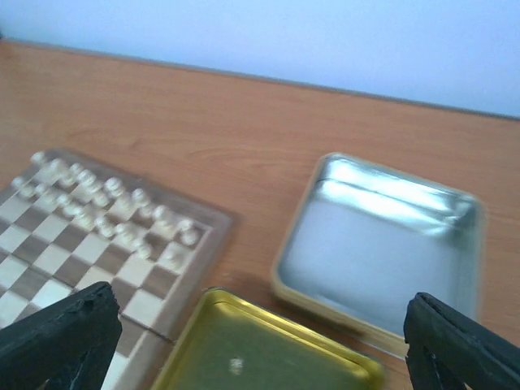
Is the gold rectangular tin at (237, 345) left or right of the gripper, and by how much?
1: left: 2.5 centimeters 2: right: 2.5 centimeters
1

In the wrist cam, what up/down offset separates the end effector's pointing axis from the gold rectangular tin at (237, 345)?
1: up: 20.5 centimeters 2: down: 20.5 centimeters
2

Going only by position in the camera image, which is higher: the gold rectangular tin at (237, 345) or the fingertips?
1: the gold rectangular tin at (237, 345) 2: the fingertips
2

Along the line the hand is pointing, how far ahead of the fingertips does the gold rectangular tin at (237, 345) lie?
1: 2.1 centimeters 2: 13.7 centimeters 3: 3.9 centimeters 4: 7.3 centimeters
2

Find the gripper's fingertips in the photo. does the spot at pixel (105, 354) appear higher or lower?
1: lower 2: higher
1

